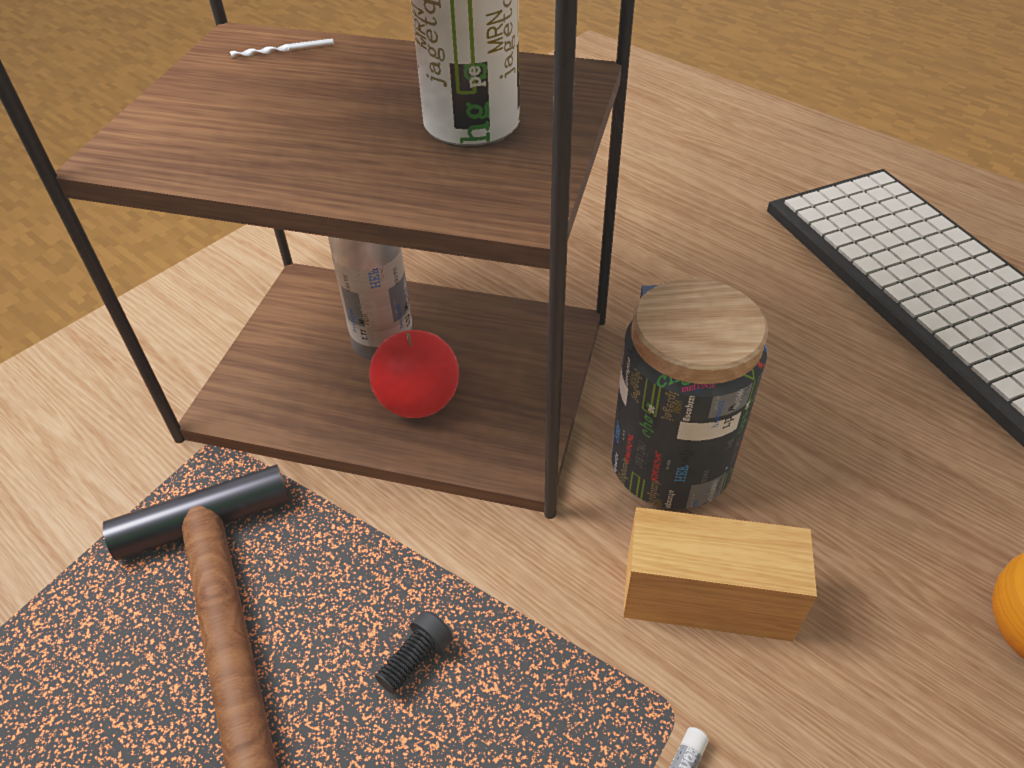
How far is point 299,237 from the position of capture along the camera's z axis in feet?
2.454

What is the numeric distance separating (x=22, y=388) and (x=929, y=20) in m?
3.257

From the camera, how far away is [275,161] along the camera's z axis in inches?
17.17

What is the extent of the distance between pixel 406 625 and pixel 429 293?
286mm

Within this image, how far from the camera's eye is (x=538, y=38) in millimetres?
2904

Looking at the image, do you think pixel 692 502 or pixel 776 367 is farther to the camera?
pixel 776 367

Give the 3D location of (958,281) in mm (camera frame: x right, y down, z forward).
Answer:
(364, -83, 670)

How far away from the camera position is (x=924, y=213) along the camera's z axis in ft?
2.391

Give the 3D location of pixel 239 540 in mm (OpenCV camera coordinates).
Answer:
(-176, 101, 532)

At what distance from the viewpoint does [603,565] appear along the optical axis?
0.515 metres

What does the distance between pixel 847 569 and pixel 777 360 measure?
181 millimetres

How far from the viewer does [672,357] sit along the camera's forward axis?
448 mm

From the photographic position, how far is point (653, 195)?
783 millimetres

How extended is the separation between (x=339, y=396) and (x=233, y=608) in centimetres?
17.6

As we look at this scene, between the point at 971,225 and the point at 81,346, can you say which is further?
the point at 971,225

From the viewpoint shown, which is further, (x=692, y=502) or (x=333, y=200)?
(x=692, y=502)

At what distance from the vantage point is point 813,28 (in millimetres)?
2922

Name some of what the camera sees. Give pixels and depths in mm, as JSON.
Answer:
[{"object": "jar", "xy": [686, 391], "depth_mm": 456}, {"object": "bolt", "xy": [415, 650], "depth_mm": 460}]
